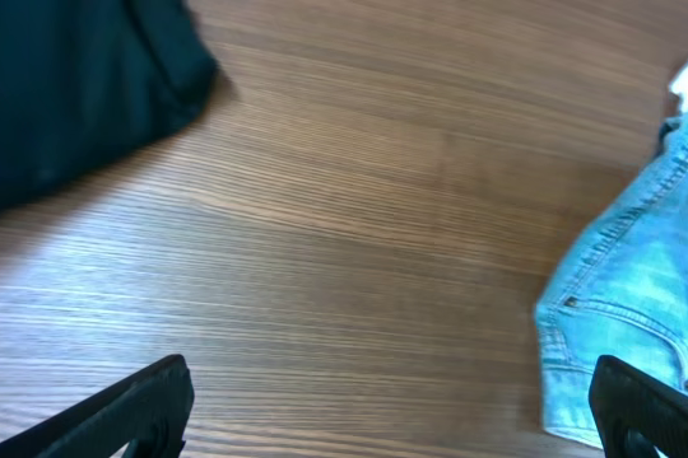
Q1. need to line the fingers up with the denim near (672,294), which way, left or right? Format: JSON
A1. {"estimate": "right"}

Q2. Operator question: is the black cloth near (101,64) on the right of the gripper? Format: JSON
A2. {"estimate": false}

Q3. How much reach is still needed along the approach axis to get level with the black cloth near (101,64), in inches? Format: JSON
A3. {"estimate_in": 6.9}

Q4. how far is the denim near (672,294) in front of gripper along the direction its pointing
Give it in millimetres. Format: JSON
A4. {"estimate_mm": 182}

